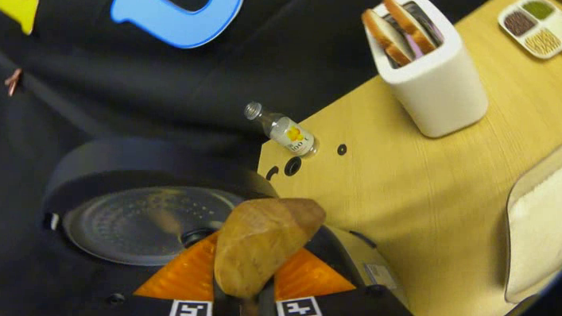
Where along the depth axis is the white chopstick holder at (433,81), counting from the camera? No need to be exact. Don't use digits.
Twenty-six centimetres.
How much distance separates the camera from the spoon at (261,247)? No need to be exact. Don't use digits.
Ten centimetres.
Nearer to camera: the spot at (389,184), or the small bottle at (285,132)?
The spot at (389,184).
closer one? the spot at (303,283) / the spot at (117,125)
The spot at (303,283).
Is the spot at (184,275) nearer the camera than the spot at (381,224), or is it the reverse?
The spot at (184,275).
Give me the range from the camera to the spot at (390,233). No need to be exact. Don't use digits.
Thirty-nine centimetres.
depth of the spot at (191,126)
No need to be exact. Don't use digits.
Eighty-five centimetres.
